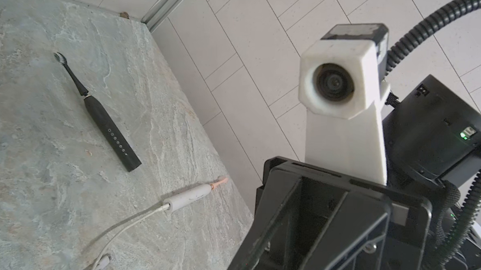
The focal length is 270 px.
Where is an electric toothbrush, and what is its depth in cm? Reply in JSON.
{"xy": [102, 117], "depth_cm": 44.1}
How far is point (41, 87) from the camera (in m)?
0.401
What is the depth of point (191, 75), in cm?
74.7
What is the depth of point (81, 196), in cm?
37.1
